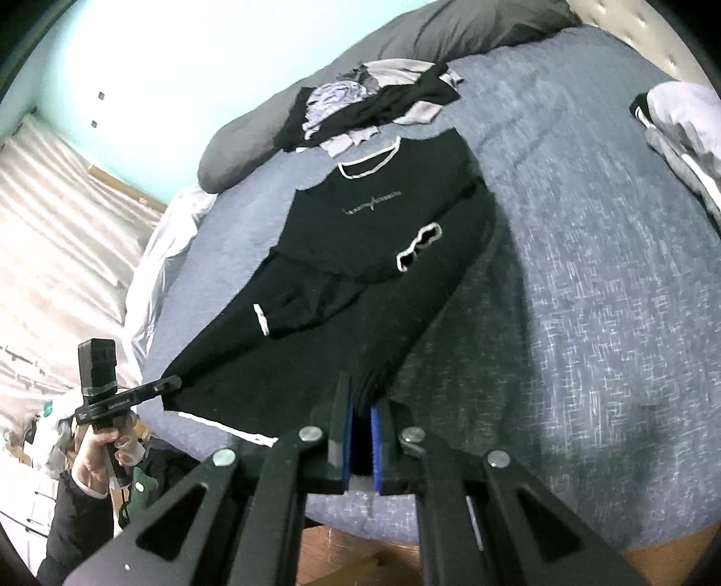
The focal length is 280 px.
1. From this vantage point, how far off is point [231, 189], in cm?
119.7
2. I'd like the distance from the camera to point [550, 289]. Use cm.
25.1
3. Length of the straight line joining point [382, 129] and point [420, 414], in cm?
69.0
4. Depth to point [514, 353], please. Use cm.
24.9
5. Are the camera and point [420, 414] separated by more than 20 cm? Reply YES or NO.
YES.
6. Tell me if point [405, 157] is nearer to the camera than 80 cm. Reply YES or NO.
YES.
